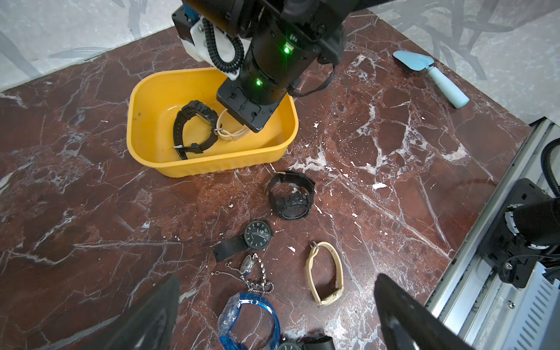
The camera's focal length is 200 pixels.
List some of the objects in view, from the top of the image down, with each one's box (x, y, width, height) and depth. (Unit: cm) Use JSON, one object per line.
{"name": "light blue trowel", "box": [393, 51, 76, 58], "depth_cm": 46.6}
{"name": "yellow plastic bin", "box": [127, 68, 172, 110], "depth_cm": 33.5}
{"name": "black wristwatch", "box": [173, 100, 45, 60], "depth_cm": 31.3}
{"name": "black wristwatch", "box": [268, 171, 47, 49], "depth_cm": 28.2}
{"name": "black wristwatch", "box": [213, 220, 60, 42], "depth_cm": 29.1}
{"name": "beige watch strap", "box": [306, 242, 38, 63], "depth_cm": 25.0}
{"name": "blue wristband", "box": [218, 293, 62, 57], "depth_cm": 22.6}

